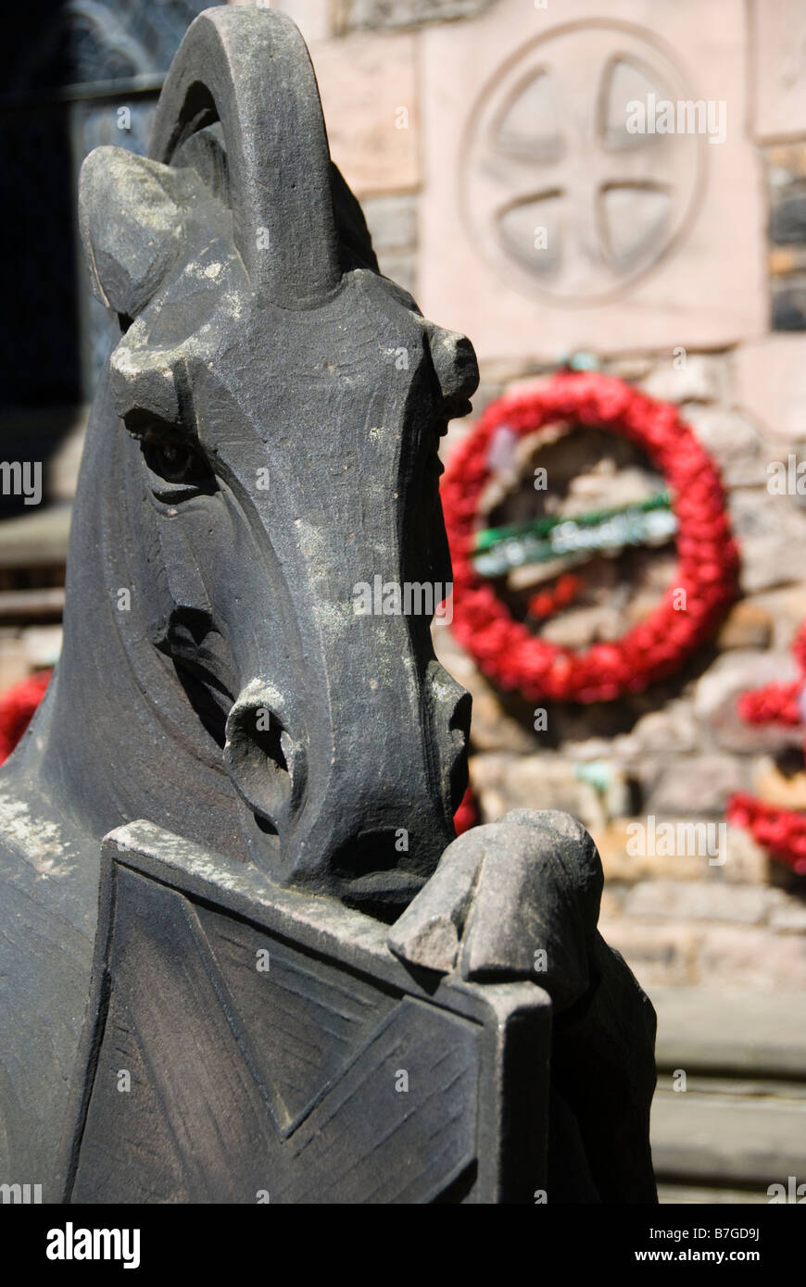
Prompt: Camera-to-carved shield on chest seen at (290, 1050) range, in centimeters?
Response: 135

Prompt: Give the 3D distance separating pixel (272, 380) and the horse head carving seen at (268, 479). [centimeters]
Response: 7

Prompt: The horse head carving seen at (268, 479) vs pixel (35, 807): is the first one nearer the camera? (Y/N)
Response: Y

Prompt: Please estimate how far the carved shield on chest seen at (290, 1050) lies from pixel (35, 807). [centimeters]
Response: 39

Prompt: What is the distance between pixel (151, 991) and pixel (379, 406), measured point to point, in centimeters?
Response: 42

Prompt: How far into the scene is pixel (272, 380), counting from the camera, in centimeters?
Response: 142

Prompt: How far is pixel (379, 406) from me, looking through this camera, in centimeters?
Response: 143

